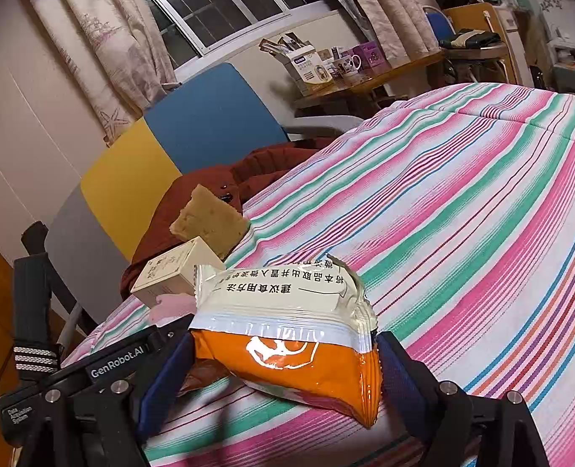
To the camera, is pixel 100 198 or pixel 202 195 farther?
pixel 100 198

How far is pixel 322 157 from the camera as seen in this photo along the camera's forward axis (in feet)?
1.195

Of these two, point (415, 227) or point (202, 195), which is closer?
point (415, 227)

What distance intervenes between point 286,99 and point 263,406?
123.1 cm

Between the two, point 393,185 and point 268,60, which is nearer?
point 393,185

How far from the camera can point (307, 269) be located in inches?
4.97

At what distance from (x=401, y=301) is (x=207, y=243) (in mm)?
202

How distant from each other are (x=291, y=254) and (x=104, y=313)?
1.059 m

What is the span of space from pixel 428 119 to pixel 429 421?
34.9 cm

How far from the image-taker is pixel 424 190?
0.637 ft

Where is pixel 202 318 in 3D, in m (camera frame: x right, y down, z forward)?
(-0.041, 0.041, 0.115)

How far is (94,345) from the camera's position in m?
0.314

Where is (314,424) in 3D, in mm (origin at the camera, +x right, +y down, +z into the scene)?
(14, 92, 101)

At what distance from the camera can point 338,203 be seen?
0.250 metres

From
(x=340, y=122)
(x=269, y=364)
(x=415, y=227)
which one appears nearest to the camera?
(x=269, y=364)

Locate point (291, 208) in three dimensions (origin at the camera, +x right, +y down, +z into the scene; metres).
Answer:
(0.005, -0.028, 0.290)

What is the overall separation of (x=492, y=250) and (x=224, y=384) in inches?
7.53

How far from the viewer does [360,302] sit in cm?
11.8

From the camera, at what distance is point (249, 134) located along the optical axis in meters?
0.834

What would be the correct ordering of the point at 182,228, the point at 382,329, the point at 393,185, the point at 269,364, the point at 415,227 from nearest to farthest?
the point at 269,364, the point at 382,329, the point at 415,227, the point at 393,185, the point at 182,228

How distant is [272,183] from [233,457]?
1.140 ft

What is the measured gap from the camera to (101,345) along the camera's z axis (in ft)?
0.967

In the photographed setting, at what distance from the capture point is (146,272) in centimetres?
25.5
